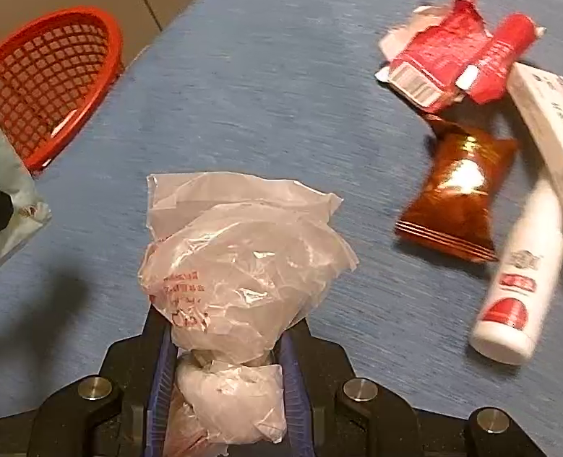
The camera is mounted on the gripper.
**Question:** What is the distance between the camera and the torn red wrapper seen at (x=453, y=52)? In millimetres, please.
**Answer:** approximately 227 millimetres

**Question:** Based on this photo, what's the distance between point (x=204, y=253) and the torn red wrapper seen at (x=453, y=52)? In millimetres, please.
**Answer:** approximately 202 millimetres

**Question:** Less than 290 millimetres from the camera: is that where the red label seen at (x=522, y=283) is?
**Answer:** yes

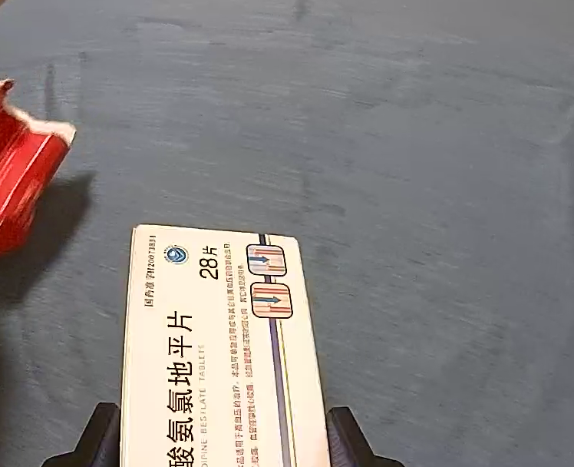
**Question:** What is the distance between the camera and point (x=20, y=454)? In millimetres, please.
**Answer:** approximately 176 millimetres

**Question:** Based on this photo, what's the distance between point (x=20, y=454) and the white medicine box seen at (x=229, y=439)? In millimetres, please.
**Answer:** approximately 145 millimetres

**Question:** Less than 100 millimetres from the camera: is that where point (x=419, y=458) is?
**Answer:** no

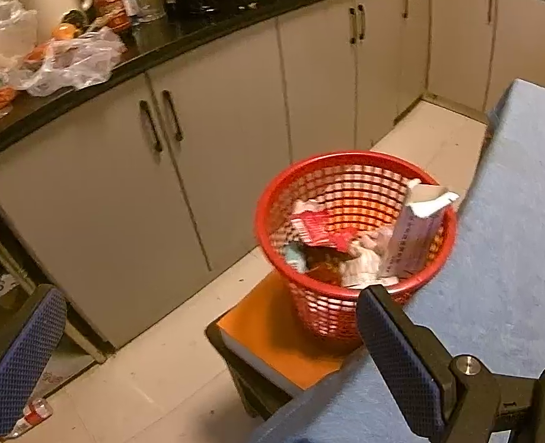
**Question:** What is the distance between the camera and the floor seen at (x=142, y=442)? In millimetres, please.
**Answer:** approximately 800 millimetres

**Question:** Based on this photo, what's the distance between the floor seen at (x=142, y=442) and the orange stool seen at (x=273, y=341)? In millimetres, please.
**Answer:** approximately 655 millimetres

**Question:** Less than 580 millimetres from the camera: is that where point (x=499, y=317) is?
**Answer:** yes

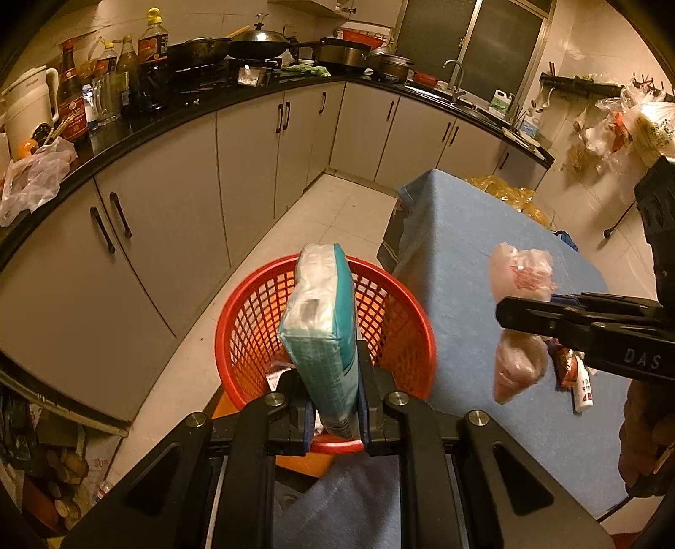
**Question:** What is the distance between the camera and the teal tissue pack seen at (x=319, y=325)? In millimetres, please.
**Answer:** approximately 67 millimetres

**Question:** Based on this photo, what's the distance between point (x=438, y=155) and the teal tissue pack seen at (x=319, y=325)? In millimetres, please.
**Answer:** approximately 1676 millimetres

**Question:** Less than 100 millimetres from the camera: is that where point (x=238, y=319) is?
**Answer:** no

